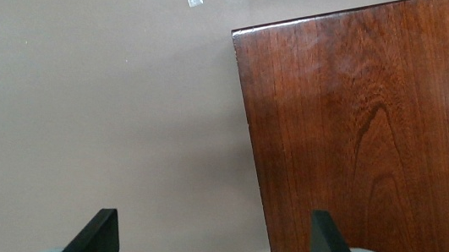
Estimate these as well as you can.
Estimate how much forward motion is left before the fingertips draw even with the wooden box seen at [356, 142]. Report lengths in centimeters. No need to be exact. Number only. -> 23
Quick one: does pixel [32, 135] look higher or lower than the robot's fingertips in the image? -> higher
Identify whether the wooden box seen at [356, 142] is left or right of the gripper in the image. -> right
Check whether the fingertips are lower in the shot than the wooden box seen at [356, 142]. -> yes
